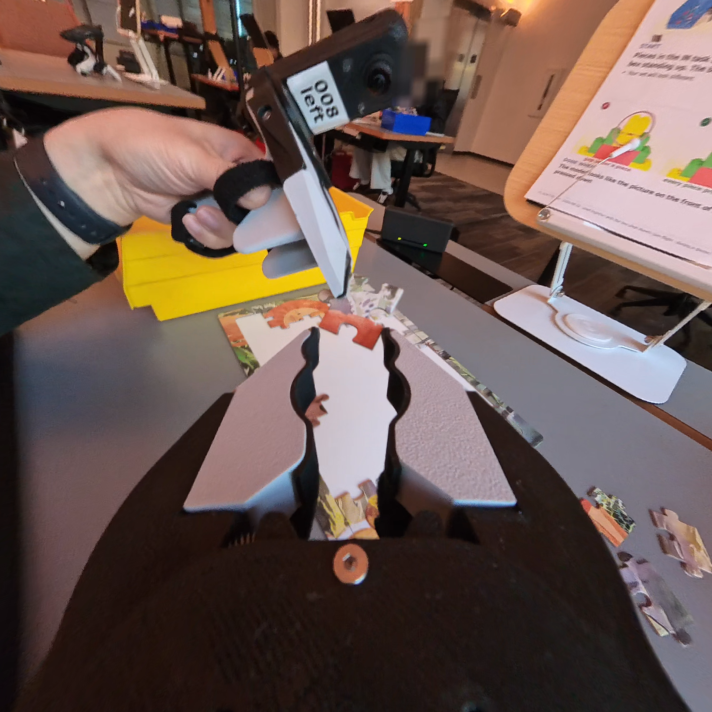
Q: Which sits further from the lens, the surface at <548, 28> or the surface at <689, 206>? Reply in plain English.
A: It would be the surface at <548, 28>.
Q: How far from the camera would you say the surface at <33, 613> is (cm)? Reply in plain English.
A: I'd say 15.3 cm.
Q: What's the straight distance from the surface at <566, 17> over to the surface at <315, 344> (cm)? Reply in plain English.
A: It comes to 783.0 cm.
